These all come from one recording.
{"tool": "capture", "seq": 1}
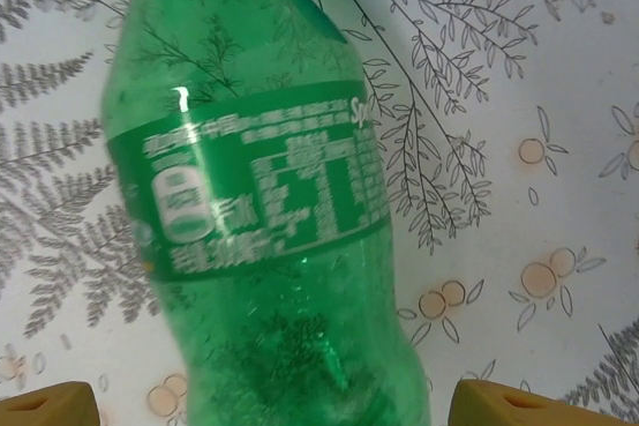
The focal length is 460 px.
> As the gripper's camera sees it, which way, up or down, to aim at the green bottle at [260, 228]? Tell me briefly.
In the picture, up.
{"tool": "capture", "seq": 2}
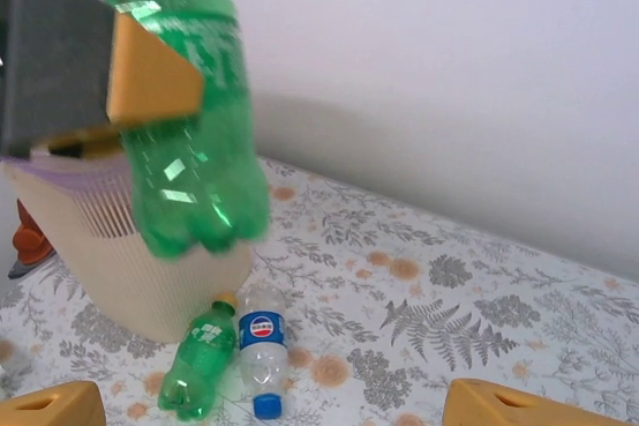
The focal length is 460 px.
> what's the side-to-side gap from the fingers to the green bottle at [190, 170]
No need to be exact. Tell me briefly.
Around 0.03 metres left.
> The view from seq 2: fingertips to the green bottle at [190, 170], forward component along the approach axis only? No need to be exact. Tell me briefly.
0.11 metres in the pointing direction.
